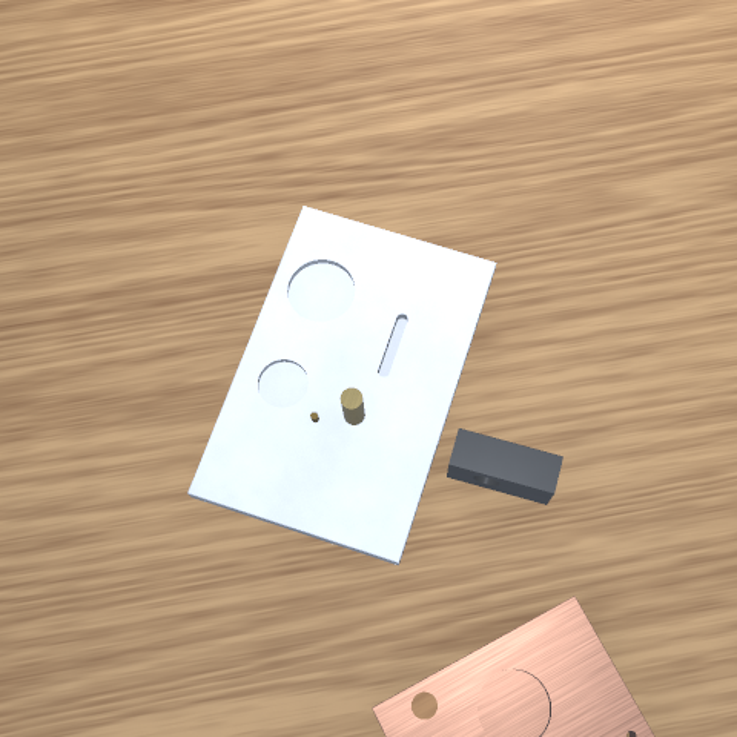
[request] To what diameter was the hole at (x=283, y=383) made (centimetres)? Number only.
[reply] 3.3
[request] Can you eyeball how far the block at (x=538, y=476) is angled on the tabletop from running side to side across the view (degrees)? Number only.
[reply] 17
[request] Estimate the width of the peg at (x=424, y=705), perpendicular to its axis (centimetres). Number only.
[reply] 1.5
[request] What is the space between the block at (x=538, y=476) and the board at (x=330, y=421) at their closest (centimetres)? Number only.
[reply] 1.0
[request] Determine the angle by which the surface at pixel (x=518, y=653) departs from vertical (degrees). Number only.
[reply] 90
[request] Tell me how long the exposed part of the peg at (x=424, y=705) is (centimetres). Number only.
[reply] 0.9
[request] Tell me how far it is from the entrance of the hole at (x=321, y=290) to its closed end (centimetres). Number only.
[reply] 0.6
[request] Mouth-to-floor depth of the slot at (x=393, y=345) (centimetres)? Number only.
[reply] 0.8
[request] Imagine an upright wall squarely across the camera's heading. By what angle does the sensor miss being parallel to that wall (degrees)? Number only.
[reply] 71
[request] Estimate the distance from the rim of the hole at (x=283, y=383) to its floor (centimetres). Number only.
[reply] 0.5
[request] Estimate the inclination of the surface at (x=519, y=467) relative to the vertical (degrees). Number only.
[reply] 90
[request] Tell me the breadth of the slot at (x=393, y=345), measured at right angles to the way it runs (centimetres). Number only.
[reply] 0.8
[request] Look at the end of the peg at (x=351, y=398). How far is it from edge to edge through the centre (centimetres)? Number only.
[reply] 1.4
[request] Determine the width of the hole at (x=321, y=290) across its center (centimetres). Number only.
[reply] 4.5
